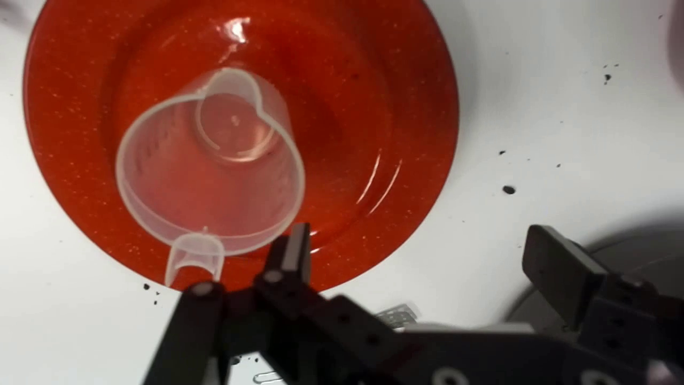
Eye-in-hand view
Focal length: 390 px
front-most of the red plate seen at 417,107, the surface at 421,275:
red plate seen at 417,107
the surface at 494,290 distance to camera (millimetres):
379
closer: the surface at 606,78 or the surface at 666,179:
surface at 606,78
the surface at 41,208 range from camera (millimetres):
283
